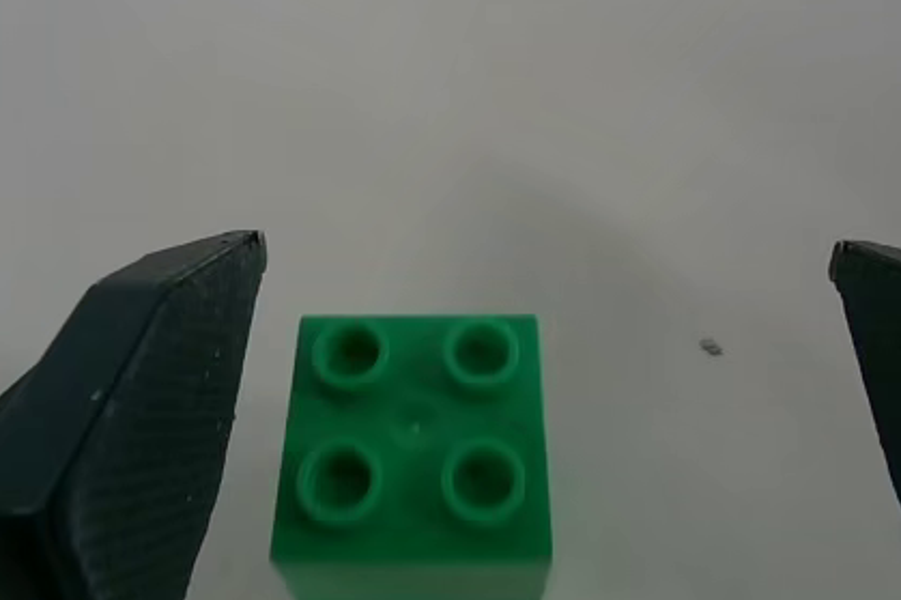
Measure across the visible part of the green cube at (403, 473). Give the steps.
Actual span: about 3.2 cm
Edges: (280, 473), (547, 473)
Apparent span = 547 - 280 = 267 px
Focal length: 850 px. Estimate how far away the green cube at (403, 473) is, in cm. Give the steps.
Distance from the camera = focal length * actual span / apparent span = 850 * 3.2 / 267 = 10.2 cm
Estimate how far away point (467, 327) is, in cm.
10.9
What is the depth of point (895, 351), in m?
0.088
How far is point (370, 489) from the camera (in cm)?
9.8
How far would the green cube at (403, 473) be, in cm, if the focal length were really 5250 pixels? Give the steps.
Distance from the camera = focal length * actual span / apparent span = 5250 * 3.2 / 267 = 62.9 cm
